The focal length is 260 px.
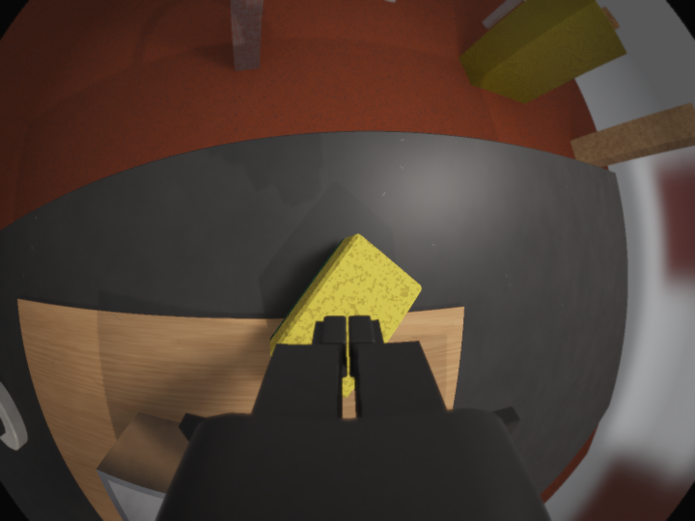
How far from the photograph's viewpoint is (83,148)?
0.623 m

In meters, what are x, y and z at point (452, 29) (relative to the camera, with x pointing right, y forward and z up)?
(0.781, 1.239, 1.725)

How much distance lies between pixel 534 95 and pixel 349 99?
1506 millimetres

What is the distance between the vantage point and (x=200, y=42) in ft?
2.540

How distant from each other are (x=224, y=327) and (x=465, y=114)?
1.563 m

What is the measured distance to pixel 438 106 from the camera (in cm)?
113.5

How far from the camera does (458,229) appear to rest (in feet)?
0.674

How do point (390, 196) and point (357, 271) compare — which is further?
point (390, 196)

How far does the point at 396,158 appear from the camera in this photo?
0.620 feet

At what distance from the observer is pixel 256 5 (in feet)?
1.674

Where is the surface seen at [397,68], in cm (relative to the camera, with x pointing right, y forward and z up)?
(26.2, 107.0, 101.1)

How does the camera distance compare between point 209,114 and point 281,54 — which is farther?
point 281,54

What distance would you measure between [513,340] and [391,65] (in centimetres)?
139.3

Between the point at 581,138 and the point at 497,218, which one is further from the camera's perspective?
the point at 581,138

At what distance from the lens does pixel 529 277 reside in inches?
9.38

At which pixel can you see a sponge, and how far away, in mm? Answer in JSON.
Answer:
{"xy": [350, 293], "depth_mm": 141}

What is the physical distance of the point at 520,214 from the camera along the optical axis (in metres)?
0.235

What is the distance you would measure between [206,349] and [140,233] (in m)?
0.091
